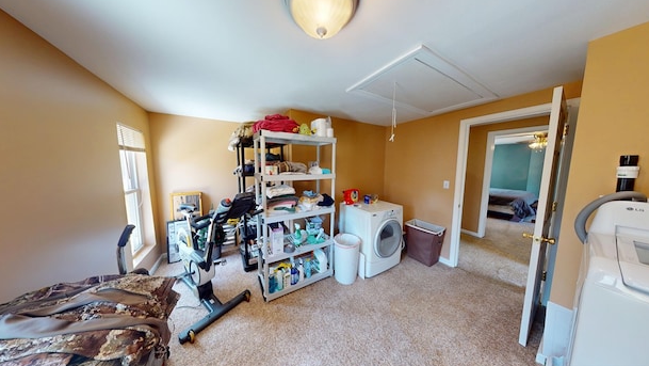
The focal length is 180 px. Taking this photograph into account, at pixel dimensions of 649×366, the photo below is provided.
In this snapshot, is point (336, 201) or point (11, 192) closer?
point (11, 192)

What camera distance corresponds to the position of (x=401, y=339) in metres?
1.55

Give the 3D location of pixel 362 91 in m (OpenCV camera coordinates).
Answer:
(0.39, -0.93, 1.85)

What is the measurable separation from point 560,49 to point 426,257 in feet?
7.85

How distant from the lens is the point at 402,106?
232cm

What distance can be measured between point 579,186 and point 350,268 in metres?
1.94

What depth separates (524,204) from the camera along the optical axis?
4761 millimetres

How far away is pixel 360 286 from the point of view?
2186mm

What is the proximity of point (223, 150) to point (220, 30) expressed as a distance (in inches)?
84.9

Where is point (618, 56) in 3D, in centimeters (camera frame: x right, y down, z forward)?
(171, -74, 108)

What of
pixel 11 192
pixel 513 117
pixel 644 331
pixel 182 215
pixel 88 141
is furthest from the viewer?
pixel 182 215

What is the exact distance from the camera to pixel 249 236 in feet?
8.38

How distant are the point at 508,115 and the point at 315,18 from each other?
243 centimetres

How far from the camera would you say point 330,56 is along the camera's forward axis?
128 centimetres

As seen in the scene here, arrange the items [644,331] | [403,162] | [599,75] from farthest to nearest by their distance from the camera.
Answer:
[403,162] → [599,75] → [644,331]

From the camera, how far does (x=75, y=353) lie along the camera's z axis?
57 cm

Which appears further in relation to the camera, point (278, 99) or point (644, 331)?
point (278, 99)

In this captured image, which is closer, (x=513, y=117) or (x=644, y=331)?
(x=644, y=331)

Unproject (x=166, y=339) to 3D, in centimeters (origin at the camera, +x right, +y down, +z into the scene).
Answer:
(-71, 71, 84)

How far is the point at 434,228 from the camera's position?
282 cm

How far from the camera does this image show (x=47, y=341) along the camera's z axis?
22.7 inches

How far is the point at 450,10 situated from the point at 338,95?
1.18 m

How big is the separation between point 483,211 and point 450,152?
207 cm
